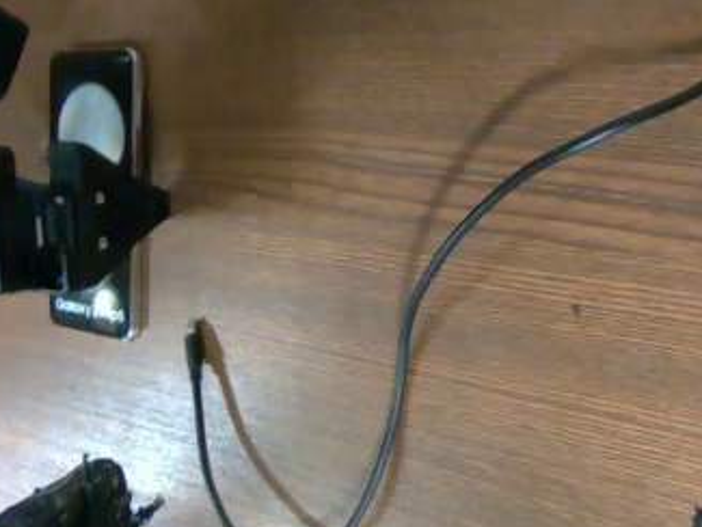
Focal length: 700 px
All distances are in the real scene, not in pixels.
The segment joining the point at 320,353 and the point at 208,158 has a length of 5 in.
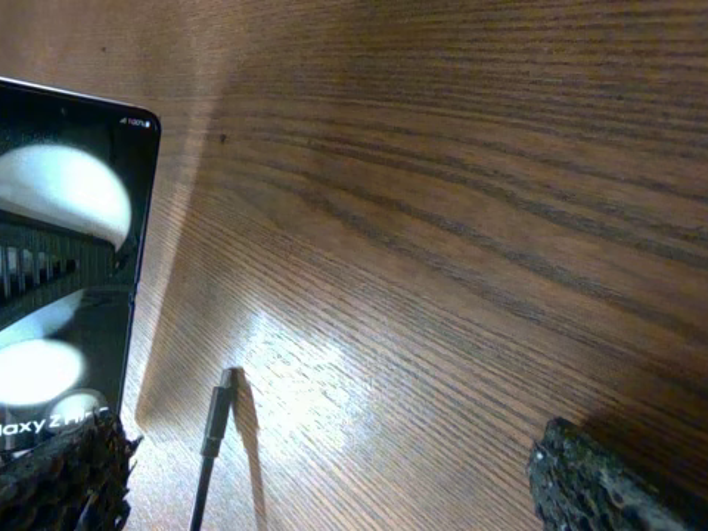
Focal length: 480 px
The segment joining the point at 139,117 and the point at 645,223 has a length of 7 in.
